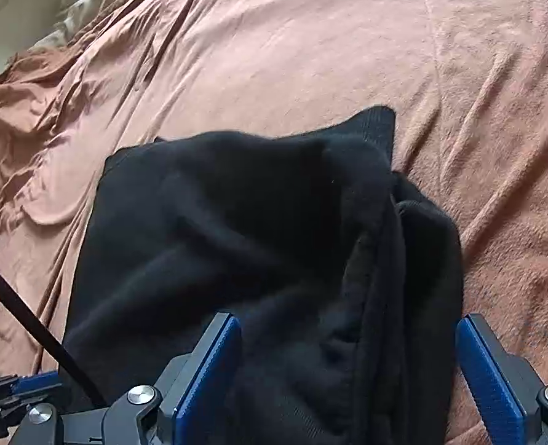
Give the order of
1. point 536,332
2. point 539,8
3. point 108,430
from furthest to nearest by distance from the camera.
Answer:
point 539,8, point 536,332, point 108,430

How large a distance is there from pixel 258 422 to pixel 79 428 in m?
0.092

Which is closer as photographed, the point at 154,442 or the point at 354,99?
the point at 154,442

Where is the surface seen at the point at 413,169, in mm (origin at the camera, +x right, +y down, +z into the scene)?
(72, -28, 197)

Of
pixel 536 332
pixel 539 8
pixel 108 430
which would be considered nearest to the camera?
pixel 108 430

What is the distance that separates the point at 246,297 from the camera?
0.656 feet

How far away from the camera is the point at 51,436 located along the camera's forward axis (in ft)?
0.239

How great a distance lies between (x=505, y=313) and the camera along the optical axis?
0.461 ft

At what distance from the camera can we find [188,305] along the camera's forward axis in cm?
21.4

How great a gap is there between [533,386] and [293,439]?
104mm

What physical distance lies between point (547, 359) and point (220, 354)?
0.407 feet

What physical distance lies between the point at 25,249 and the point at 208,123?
1.570 ft

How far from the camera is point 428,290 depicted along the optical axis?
0.159 meters

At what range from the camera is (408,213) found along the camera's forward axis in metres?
0.169

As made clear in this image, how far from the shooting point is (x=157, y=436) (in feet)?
0.260

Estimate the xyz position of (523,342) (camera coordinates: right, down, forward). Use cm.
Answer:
(9.9, 4.9, 13.2)

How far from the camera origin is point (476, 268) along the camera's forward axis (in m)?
0.156

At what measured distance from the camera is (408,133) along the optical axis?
207 mm

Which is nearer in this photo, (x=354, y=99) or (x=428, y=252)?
(x=428, y=252)

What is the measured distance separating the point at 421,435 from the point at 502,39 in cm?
21.7

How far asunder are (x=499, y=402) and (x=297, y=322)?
110mm

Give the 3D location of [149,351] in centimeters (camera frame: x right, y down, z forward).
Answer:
(-7.5, 7.3, 21.5)

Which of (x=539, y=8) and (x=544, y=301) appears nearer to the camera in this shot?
(x=544, y=301)
